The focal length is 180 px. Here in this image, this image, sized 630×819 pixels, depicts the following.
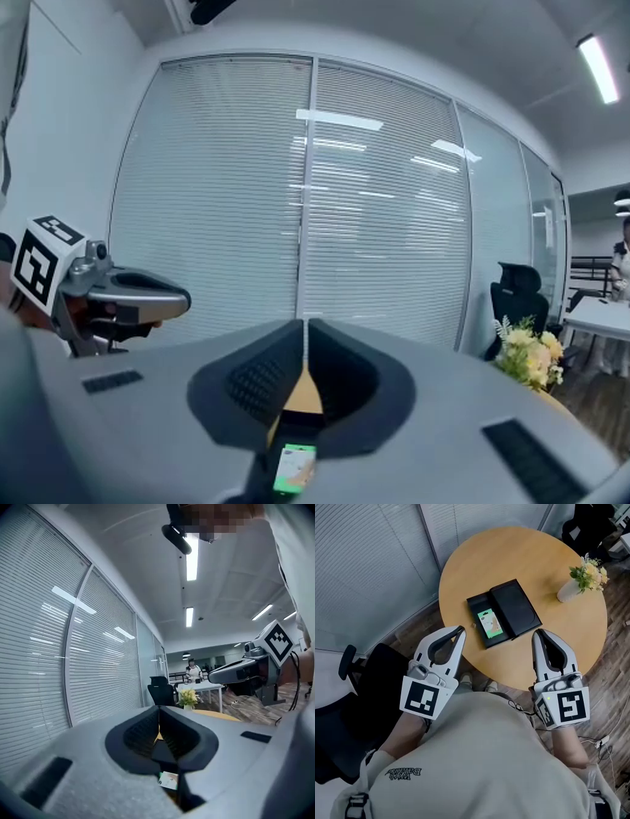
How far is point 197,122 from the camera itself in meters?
0.726

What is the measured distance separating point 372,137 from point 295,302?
3.165ft

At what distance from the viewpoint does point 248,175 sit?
796 millimetres

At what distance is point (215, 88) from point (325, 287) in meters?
1.287

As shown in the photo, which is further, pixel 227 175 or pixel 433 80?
pixel 433 80

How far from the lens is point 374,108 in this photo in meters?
0.887

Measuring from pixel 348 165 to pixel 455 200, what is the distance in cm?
75.0

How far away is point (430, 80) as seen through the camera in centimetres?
93.2

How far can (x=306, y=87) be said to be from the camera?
2.662 feet

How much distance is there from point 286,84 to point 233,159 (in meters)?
0.568

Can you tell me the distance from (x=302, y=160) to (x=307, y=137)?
13.8 centimetres

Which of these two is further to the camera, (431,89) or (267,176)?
(431,89)

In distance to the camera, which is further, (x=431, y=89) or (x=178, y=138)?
(x=431, y=89)

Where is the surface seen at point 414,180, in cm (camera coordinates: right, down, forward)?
(58.2, -39.8, 94.6)

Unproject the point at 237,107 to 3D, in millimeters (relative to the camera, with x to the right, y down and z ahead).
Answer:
(-415, -776, 759)

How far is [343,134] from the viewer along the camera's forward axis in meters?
0.864

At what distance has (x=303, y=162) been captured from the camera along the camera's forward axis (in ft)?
2.747

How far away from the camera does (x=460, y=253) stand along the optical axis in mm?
1025

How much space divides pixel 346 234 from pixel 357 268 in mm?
185

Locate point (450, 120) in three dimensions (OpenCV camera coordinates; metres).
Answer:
(1.013, -0.916, 0.980)

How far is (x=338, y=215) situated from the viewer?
34.88 inches
